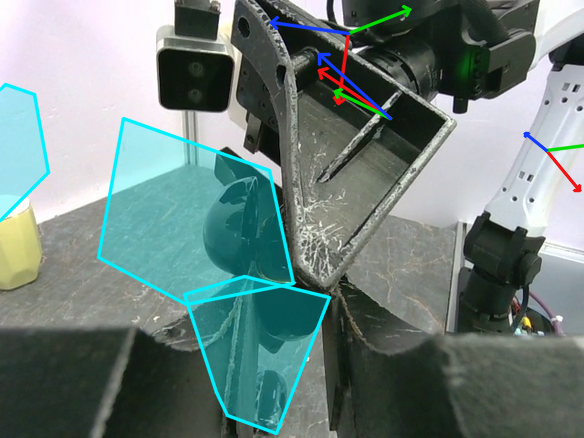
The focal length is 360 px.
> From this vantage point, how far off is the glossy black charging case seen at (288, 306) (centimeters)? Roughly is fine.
Roughly 11 centimetres.
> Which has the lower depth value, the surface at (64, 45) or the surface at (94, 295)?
The surface at (94, 295) is closer.
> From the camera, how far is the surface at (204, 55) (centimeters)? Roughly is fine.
About 19 centimetres from the camera.
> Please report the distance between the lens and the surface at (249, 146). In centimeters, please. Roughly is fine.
The surface at (249, 146) sits about 22 centimetres away.
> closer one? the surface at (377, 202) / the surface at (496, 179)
The surface at (377, 202) is closer to the camera.
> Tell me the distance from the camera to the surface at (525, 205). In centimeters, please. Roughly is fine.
It's 43 centimetres away.
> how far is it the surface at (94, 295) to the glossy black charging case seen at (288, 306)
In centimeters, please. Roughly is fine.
I get 48 centimetres.
